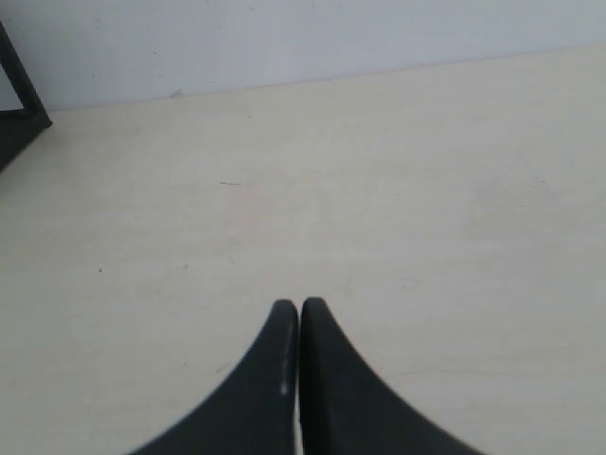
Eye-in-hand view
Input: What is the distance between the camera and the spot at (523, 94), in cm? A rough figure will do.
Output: Maybe 53cm.
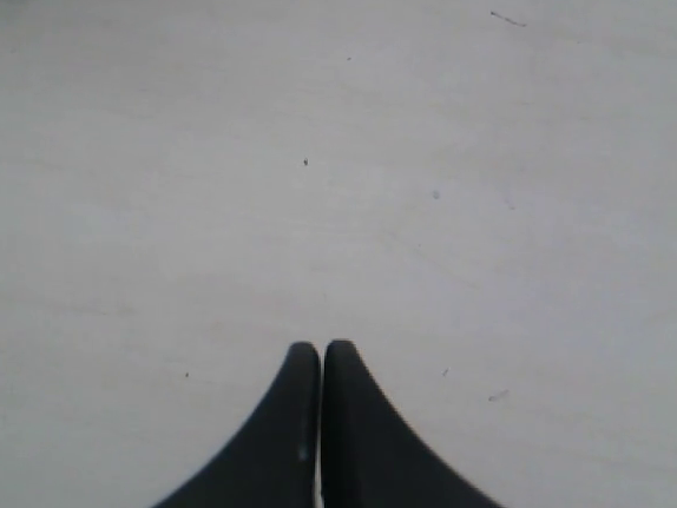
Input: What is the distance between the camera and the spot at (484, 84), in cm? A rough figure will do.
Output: Maybe 34cm.
